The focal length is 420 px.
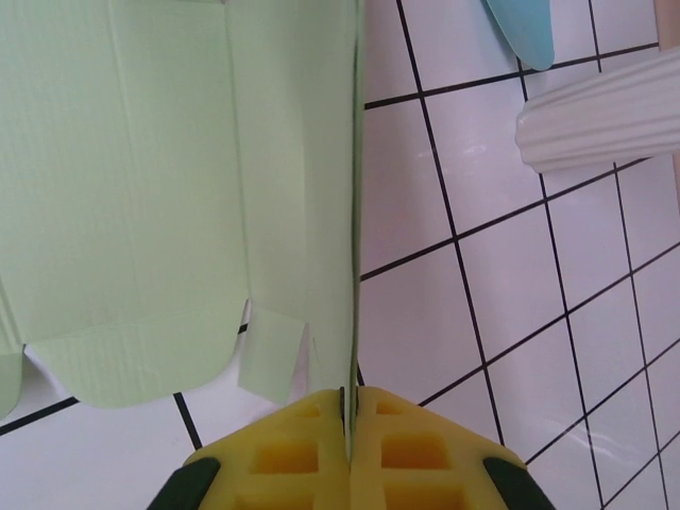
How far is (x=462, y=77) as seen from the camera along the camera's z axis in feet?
0.953

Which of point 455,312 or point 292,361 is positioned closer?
point 292,361

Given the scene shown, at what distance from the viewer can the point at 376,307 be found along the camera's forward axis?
0.876 ft

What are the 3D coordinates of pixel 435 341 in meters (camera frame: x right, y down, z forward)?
(0.066, 0.057, 0.290)

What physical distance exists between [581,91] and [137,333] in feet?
0.990

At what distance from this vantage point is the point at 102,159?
184mm

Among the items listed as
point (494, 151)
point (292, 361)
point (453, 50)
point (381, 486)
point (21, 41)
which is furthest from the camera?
point (494, 151)

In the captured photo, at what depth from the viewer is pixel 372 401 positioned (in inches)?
3.25

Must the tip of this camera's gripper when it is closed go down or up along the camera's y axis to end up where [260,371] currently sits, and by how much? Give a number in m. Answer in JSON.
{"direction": "down", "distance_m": 0.026}

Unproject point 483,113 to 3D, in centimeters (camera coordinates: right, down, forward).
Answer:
(10.4, -10.6, 30.1)

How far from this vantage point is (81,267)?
0.605 feet

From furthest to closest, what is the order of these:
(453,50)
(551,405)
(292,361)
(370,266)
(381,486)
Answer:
(551,405), (453,50), (370,266), (292,361), (381,486)

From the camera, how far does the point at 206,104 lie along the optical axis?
0.202 m

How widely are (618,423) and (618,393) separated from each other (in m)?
0.029

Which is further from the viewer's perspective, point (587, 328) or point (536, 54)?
point (587, 328)

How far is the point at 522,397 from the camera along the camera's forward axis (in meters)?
0.333

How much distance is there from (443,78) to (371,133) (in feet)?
0.236

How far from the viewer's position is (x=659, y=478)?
1.431 ft

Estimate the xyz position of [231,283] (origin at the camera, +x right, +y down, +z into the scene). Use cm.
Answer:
(-5.6, 1.2, 21.7)

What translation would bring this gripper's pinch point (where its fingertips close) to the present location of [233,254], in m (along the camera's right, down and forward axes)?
(-0.057, -0.037, 0.122)

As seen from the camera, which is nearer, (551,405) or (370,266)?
(370,266)

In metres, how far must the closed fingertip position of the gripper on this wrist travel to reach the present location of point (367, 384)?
0.178

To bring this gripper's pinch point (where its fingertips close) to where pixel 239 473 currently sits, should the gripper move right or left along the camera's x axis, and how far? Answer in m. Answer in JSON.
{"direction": "left", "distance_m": 0.016}

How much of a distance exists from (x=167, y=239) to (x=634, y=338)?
1.414 ft

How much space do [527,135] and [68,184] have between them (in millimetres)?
292

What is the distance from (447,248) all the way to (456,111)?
0.095 meters

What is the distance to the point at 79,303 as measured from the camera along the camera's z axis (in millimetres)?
186
